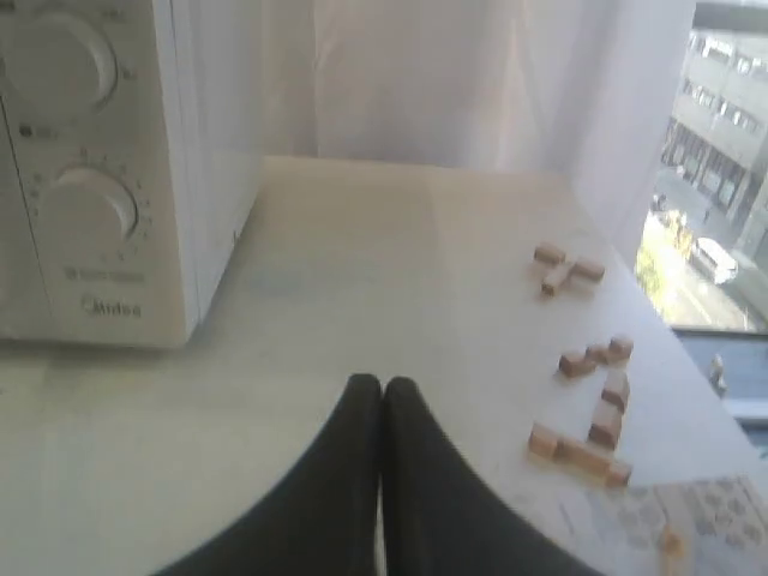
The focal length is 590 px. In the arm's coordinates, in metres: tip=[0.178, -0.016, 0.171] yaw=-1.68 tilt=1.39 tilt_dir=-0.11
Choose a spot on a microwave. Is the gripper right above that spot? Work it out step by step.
Microwave: at (84, 180)
Going straight down, the gripper lands: below the picture
Gap right in the picture ≈ -0.156 m
Gap up in the picture ≈ 0.209 m
Picture right, in the arm's axes = (cos(yaw), sin(yaw)) = (cos(-1.68), sin(-1.68)) = (-0.109, -0.994)
Picture up, in the arm's axes = (-sin(yaw), cos(yaw)) = (0.994, -0.109)
Move = gap right × picture right + gap up × picture up = -0.156 × (-0.109, -0.994) + 0.209 × (0.994, -0.109) = (0.225, 0.132) m
New position = tip + move = (0.178, -0.016) + (0.225, 0.132) = (0.403, 0.116) m
Length of the move = √(0.225² + 0.132²) = 0.261 m
Lined up (within 0.02 m)? 0.261 ≥ 0.02, so no
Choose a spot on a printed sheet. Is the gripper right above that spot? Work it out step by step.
Printed sheet: at (684, 517)
Going straight down, the gripper lands: below the picture
Gap right in the picture ≈ 0.167 m
Gap up in the picture ≈ 0.115 m
Picture right, in the arm's axes = (cos(yaw), sin(yaw)) = (cos(-1.68), sin(-1.68)) = (-0.109, -0.994)
Picture up, in the arm's axes = (-sin(yaw), cos(yaw)) = (0.994, -0.109)
Move = gap right × picture right + gap up × picture up = 0.167 × (-0.109, -0.994) + 0.115 × (0.994, -0.109) = (0.096, -0.179) m
New position = tip + move = (0.178, -0.016) + (0.096, -0.179) = (0.274, -0.195) m
Length of the move = √(0.096² + (-0.179)²) = 0.203 m
Lined up (within 0.02 m)? 0.203 ≥ 0.02, so no
